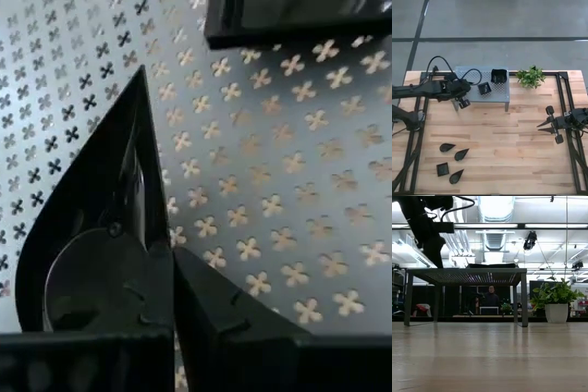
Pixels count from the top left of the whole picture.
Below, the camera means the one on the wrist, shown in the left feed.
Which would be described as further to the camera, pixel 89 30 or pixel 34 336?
pixel 89 30

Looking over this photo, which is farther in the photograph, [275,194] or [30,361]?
[275,194]

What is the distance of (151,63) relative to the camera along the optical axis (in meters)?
0.153

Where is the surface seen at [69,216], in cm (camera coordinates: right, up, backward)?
(-4.7, -0.7, -12.5)

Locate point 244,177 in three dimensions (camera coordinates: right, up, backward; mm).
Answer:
(17, 6, -132)

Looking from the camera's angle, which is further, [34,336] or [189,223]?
[189,223]

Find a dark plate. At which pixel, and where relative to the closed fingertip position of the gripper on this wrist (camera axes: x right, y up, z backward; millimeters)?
(316, 20), offset (44, 77, -10)

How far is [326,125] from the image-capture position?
12.8cm

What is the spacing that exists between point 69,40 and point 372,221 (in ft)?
0.497

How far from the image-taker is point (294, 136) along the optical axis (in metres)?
0.130

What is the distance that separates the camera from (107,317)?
61 millimetres

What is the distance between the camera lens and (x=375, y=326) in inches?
4.36

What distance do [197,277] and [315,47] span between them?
0.332ft

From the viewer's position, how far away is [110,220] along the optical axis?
0.123 meters

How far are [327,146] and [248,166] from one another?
2.7cm

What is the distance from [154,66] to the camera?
0.502 feet

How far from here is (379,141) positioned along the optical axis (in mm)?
121

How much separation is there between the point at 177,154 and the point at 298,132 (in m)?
0.045
